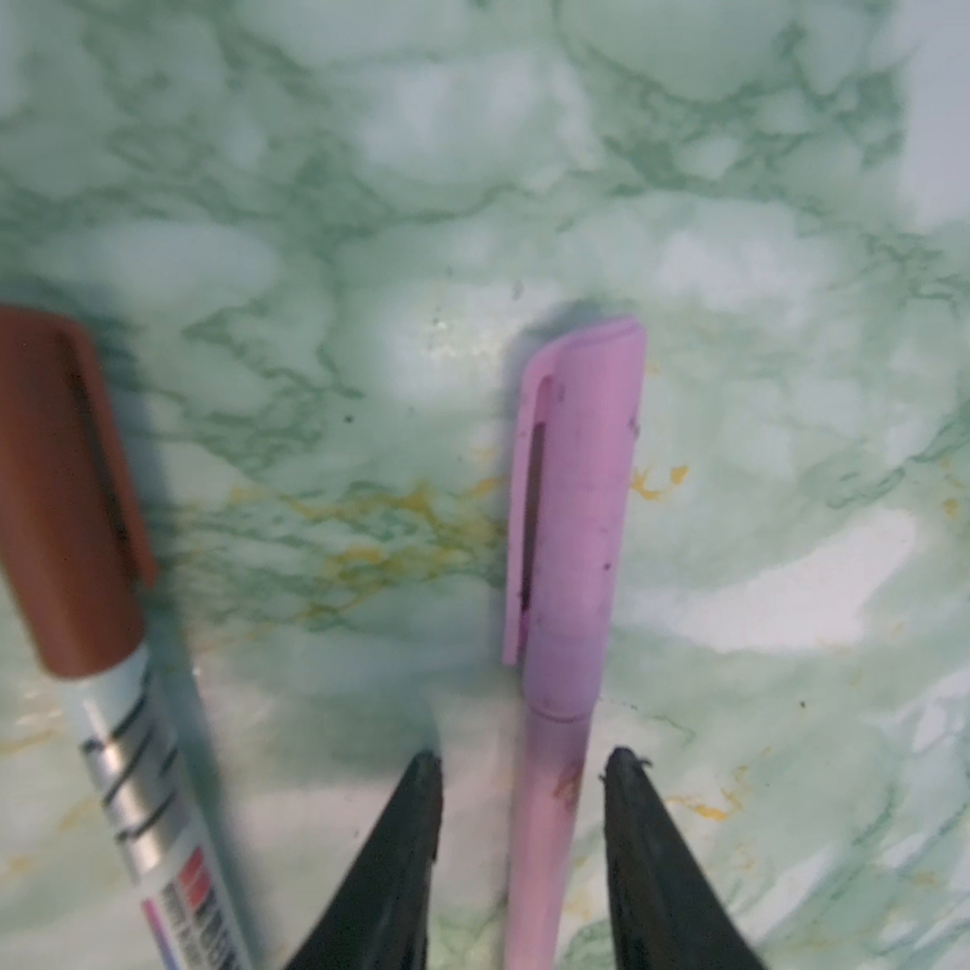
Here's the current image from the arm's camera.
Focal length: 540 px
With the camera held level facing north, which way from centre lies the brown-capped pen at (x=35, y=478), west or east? west
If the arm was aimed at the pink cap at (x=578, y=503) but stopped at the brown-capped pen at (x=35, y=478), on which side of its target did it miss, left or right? left
